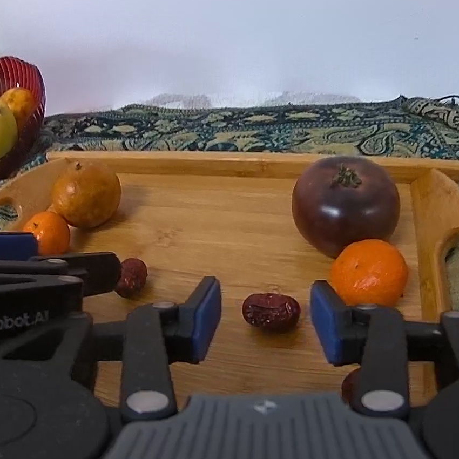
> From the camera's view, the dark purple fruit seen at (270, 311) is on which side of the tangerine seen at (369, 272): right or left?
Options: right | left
left
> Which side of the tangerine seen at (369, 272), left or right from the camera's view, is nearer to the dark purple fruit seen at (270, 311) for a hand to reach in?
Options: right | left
left
